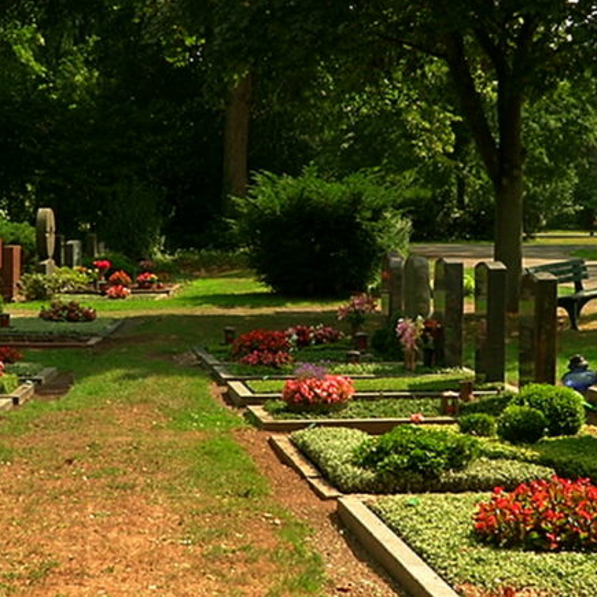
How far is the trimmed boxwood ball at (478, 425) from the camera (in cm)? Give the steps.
Edges: (456, 425), (495, 425)
True size: about 37.9 cm
Size in the image = 495 - 456 = 39 px
Focal length: about 1260 px
Depth = focal length * true size / size in the image = 1260 * 37.9 / 39 = 1224.5 cm
